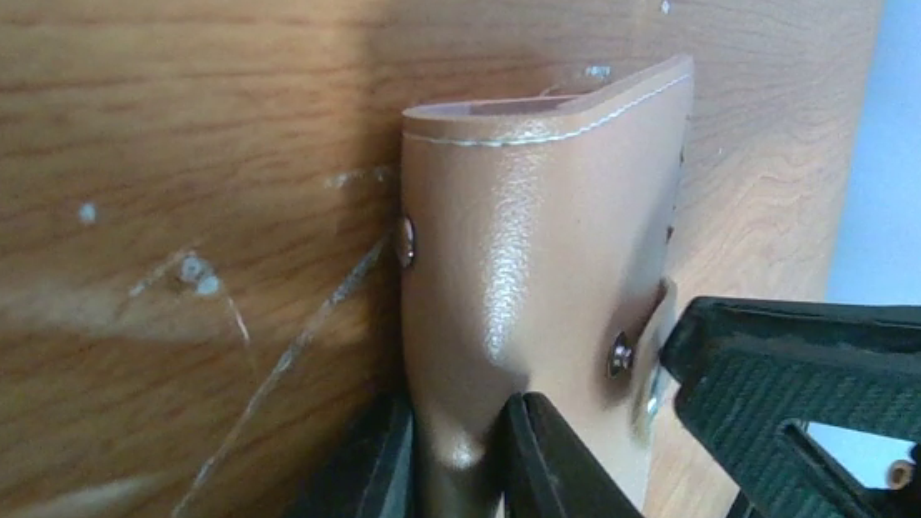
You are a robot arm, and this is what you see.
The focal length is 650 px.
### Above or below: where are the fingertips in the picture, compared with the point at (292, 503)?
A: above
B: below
A: above

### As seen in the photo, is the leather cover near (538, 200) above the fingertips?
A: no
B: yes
B: yes

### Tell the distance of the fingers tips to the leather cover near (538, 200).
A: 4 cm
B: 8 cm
A: 4 cm

